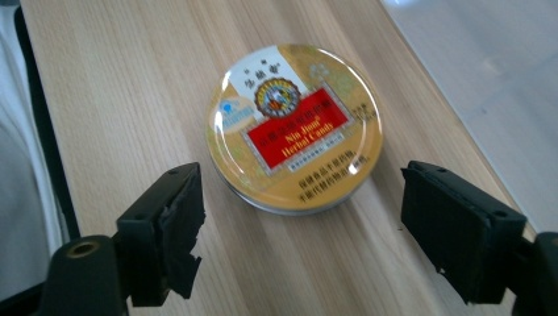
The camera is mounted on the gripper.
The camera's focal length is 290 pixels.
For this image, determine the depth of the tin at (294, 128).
Roughly 0.109 m from the viewpoint.
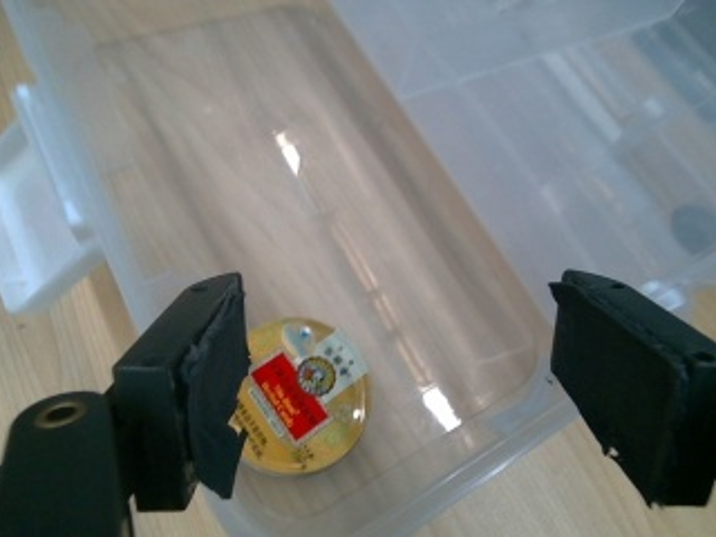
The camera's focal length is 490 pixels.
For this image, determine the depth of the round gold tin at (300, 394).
Roughly 0.215 m from the viewpoint.
